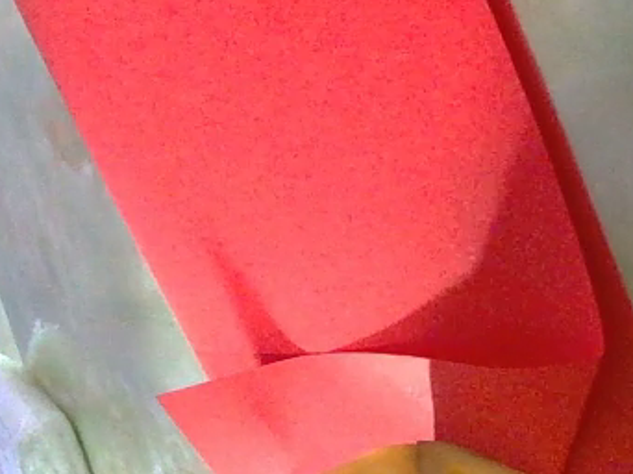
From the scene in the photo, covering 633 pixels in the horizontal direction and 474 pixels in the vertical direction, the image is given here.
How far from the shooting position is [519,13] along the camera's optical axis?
0.191ft

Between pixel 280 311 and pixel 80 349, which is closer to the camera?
pixel 280 311

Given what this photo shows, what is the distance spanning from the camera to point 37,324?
27.1cm

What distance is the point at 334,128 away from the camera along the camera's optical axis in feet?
0.27

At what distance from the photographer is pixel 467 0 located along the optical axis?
0.201 feet

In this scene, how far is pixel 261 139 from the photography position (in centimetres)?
9.7

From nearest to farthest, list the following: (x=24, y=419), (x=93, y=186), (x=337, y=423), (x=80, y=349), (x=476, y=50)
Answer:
(x=476, y=50)
(x=337, y=423)
(x=93, y=186)
(x=80, y=349)
(x=24, y=419)

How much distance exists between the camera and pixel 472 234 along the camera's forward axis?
0.07 m

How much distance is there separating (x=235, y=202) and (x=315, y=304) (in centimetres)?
2.0

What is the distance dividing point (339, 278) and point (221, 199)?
2.8 centimetres

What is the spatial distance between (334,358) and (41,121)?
0.11m

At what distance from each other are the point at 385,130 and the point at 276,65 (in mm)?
19

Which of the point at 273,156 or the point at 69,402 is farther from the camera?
the point at 69,402

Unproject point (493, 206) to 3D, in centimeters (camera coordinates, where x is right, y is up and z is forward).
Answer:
(1.7, 0.3, 6.8)

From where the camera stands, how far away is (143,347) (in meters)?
0.18

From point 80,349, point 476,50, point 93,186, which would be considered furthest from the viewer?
point 80,349

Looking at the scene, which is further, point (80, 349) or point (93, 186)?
point (80, 349)

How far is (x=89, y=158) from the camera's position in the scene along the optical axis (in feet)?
0.53

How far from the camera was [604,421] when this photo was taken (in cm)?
6.7

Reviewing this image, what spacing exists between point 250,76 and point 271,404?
0.190 ft

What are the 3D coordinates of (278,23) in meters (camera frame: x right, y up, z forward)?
(-0.004, 0.025, 0.084)

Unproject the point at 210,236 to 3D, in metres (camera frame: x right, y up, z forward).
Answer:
(-0.017, 0.000, 0.121)
